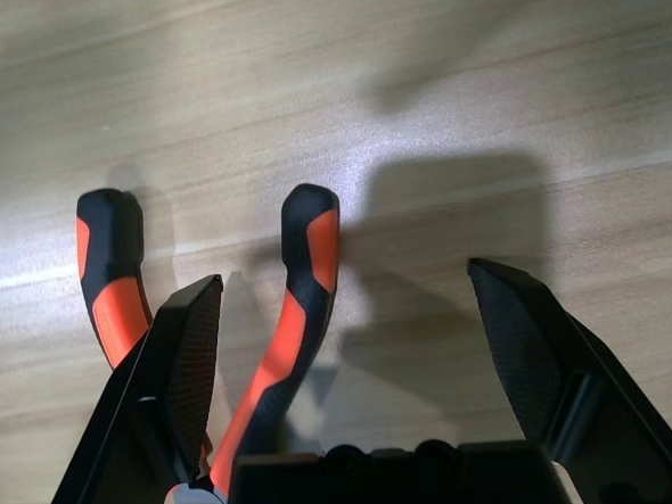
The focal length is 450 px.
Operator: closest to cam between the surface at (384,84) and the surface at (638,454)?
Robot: The surface at (638,454)
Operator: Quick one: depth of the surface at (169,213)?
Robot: About 14.9 centimetres
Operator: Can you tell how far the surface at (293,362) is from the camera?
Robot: About 13.7 centimetres
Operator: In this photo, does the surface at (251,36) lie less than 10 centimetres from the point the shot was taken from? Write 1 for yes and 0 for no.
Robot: 0
